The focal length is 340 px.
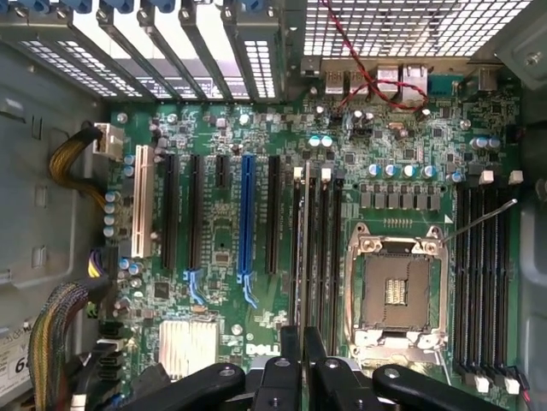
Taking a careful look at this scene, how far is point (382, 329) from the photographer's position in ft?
0.84

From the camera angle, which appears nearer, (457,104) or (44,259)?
(44,259)

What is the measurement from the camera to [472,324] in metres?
0.25

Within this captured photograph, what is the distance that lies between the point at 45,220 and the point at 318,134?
0.658ft

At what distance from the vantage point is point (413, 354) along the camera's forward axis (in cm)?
24.6

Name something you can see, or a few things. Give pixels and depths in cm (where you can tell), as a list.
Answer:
- ram [305, 240]
- socket [398, 292]: 25.7 cm

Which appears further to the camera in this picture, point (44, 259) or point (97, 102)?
point (97, 102)

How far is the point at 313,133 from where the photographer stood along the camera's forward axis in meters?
0.27

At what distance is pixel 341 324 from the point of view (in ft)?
0.85

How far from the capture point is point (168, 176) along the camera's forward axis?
25.9cm

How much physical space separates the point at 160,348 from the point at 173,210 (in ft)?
0.35

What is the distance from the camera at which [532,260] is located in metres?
0.24

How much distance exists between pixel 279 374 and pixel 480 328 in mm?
227

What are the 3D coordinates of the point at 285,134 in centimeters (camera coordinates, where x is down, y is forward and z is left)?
(-5.9, 26.6, -1.0)

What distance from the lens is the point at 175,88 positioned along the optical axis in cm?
24.5

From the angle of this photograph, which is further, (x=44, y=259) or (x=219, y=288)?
(x=219, y=288)

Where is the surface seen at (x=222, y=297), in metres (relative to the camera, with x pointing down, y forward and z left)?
(0.069, 0.265, 0.040)

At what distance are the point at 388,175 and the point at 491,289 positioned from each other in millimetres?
114
